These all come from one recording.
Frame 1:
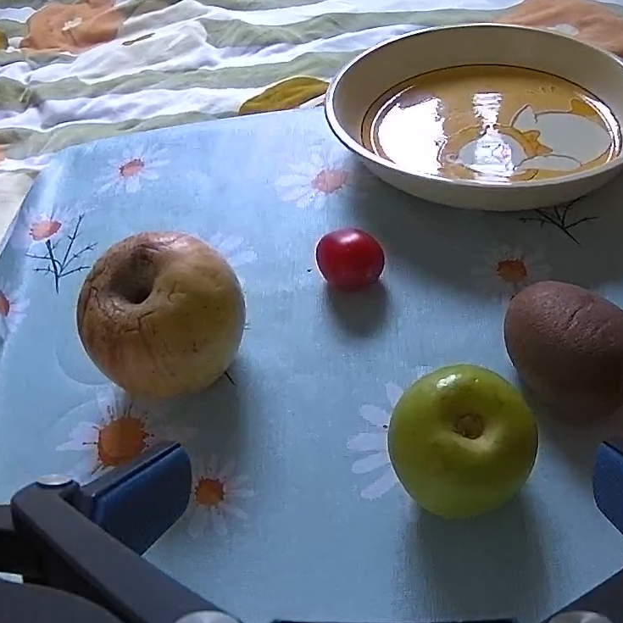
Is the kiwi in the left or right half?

Right

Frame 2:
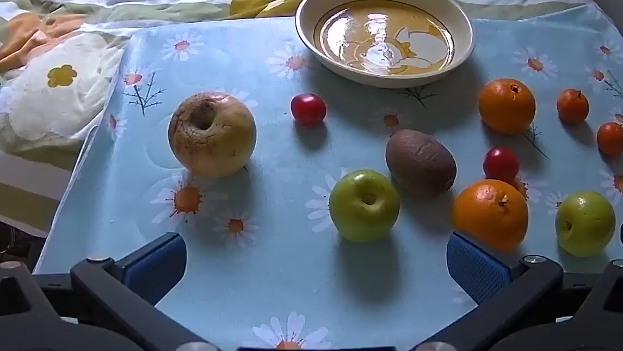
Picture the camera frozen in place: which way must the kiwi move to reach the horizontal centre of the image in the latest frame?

Left

